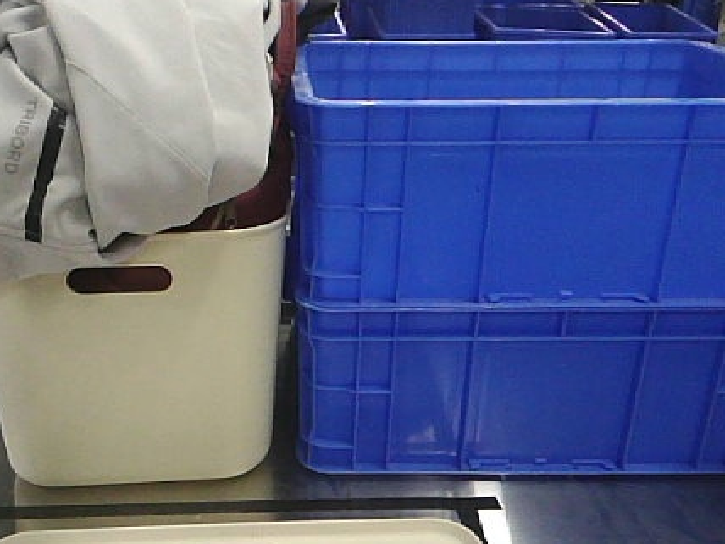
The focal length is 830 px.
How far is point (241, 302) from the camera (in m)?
0.64
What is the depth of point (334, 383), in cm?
69.3
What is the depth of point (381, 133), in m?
0.60
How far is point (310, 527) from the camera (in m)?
0.65
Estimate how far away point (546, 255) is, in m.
0.64
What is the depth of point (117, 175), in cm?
50.1
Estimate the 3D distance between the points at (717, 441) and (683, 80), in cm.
38.4
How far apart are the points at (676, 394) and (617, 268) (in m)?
0.13
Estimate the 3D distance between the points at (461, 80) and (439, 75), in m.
0.02
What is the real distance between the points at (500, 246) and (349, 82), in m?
0.33
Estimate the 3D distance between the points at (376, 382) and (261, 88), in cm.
25.7
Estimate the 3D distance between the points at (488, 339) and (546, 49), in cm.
38.1
